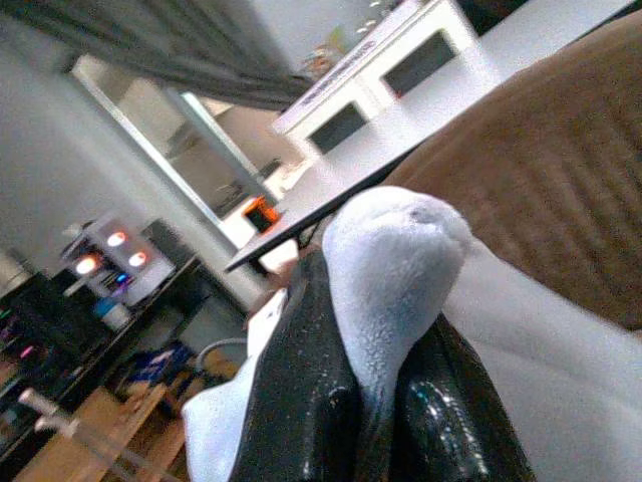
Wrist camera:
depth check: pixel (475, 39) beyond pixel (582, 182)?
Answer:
Yes
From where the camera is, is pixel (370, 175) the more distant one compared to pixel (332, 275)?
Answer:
Yes
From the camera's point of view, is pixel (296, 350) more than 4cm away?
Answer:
Yes
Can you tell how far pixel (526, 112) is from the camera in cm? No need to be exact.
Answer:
Depth: 55cm.
